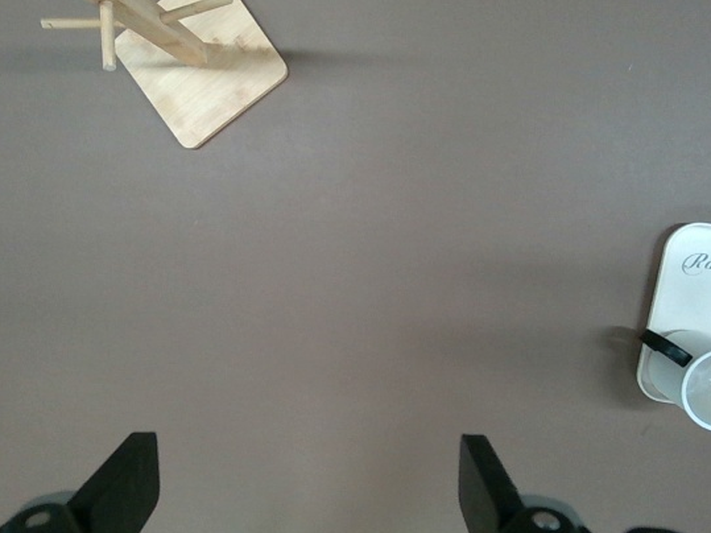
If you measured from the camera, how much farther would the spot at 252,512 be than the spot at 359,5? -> 3.9 inches
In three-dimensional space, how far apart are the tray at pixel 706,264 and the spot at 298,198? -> 19.4 inches
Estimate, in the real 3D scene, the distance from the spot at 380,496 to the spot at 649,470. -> 13.6 inches
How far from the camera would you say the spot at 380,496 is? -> 26.7 inches
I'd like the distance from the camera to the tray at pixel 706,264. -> 24.1 inches
